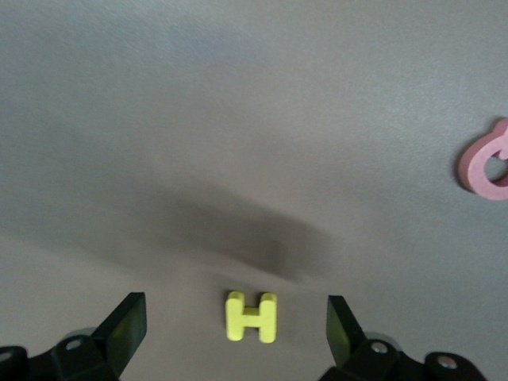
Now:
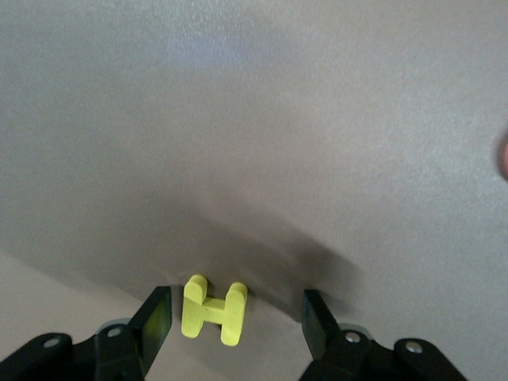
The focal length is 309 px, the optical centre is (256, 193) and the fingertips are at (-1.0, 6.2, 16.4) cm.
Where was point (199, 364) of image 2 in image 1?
[245, 361]
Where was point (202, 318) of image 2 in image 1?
[243, 324]
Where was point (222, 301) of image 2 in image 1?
[257, 309]
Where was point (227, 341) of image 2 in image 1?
[265, 340]
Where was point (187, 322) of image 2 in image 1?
[232, 329]
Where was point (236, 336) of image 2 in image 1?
[273, 335]
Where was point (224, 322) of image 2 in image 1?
[261, 325]
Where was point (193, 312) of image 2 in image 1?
[235, 321]
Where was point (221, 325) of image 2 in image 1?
[259, 327]
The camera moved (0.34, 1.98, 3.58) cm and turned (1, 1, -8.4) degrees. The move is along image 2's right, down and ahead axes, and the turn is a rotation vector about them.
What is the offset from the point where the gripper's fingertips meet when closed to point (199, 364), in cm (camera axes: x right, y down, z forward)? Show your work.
Same point in image 1: (245, 361)
Lens distortion: small
With the camera's turn undone = (245, 361) rotated by (-1, -1, 8.4) degrees = (214, 364)
Disparity in x = 214 − 199 = 15 px
Pixels from centre = 214 − 256 = -42 px
Depth = (focal length × move right − pixels from centre × move ahead) / disparity = (309 × 0.34 − (-42) × 3.58) / 15 = (105.06 − (-150.36)) / 15 = 255.42 / 15 = 17.0 cm
Right of the camera = (x − centre x) × depth / focal length = (199 − 256) × 17.0 / 309 = -3.1 cm
Down from the camera = (y − centre y) × depth / focal length = (364 − 193) × 17.0 / 309 = 9.4 cm
Offset = (right, down, depth) − fingertips = (-3.1, 9.4, 17.0) − (-1.0, 6.2, 16.4) = (-2.1, 3.2, 0.6) cm
Between the fingers? no
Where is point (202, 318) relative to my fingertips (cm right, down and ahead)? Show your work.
Same point in image 1: (243, 324)
Lens distortion: small
With the camera's turn undone = (243, 324) rotated by (-1, -1, 8.4) degrees = (218, 327)
Disparity in x = 218 − 202 = 16 px
Pixels from centre = 218 − 256 = -38 px
Depth = (focal length × move right − pixels from centre × move ahead) / disparity = (309 × 0.34 − (-38) × 3.58) / 16 = (105.06 − (-136.04)) / 16 = 241.1 / 16 = 15.1 cm
Right of the camera = (x − centre x) × depth / focal length = (202 − 256) × 15.1 / 309 = -2.6 cm
Down from the camera = (y − centre y) × depth / focal length = (318 − 193) × 15.1 / 309 = 6.1 cm
Offset = (right, down, depth) − fingertips = (-2.6, 6.1, 15.1) − (-1.0, 6.2, 16.4) = (-1.6, -0.1, -1.3) cm
Between the fingers? yes
